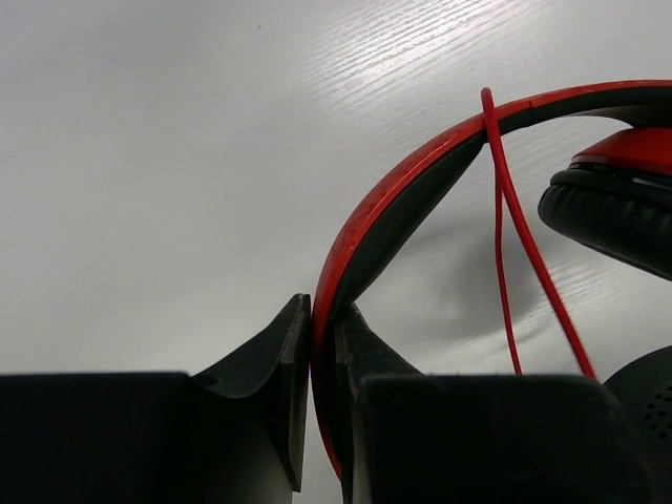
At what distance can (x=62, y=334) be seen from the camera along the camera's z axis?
288 mm

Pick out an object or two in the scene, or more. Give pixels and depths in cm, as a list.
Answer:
- red-and-black headband [400, 193]: 11.2 cm

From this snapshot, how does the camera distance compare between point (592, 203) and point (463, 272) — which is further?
point (463, 272)

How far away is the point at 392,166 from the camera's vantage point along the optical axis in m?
0.259

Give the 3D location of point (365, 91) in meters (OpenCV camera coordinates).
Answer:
(0.017, -0.103, 0.253)

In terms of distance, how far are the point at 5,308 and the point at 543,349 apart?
0.373 metres

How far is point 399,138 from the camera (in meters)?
0.257

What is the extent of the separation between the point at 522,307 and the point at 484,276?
0.107 ft

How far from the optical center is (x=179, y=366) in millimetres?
288

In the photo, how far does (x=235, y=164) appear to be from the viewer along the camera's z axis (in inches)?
10.40

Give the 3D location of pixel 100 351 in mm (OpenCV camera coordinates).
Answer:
(-169, 66, 289)

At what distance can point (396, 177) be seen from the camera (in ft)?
0.373

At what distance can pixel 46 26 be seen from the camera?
0.841 feet

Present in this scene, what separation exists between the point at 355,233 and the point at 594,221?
0.076 m

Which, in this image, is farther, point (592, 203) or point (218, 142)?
point (218, 142)

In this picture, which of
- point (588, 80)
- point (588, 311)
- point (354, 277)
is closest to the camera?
point (354, 277)

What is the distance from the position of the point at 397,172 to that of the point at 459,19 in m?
0.184

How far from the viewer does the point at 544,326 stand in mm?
270
